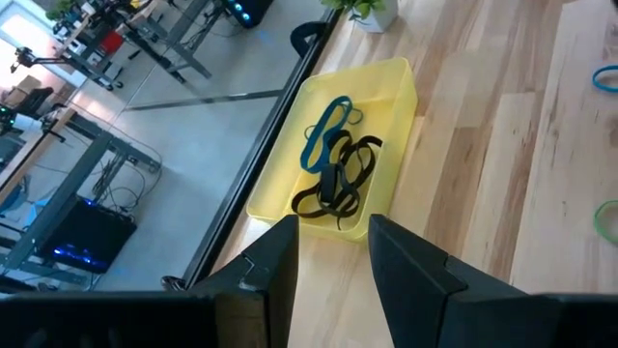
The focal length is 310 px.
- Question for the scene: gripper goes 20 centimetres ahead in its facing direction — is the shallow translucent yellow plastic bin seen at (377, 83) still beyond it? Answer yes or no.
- yes
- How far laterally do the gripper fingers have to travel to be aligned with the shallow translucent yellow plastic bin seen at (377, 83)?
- right: 8.9 centimetres
